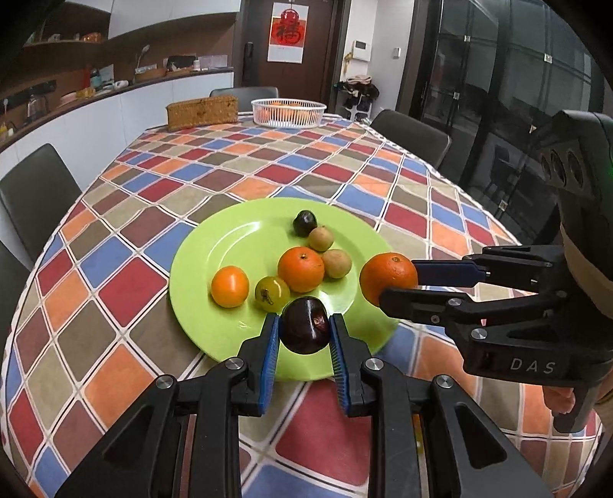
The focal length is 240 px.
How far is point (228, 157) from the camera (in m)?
0.439
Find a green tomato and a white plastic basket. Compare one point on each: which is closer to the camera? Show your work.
Green tomato: at (273, 296), depth ≈ 17.7 cm
White plastic basket: at (275, 113), depth ≈ 63.0 cm
Depths: 17.7 < 63.0
Answer: green tomato
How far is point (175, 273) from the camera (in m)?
0.187
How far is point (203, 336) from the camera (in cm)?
15.2
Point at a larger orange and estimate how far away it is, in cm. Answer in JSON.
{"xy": [386, 270], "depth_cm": 13.7}
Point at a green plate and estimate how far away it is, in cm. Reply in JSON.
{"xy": [248, 236], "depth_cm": 25.2}
